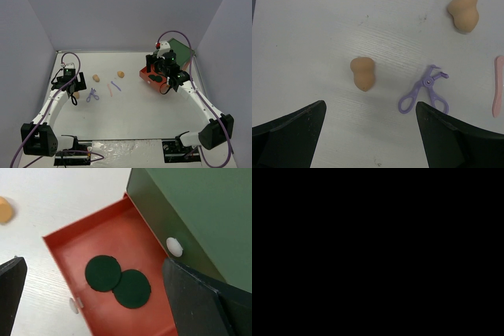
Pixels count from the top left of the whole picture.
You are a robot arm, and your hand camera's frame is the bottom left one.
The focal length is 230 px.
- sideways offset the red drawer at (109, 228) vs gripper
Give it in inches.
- Right by 1.0 inches.
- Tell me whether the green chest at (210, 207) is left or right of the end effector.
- Right.
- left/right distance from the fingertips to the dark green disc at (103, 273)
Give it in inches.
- Right by 0.6 inches.
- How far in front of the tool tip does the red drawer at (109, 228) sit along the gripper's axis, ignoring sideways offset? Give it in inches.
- 5.9 inches.
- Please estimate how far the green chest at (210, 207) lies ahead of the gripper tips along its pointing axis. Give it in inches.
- 2.9 inches.
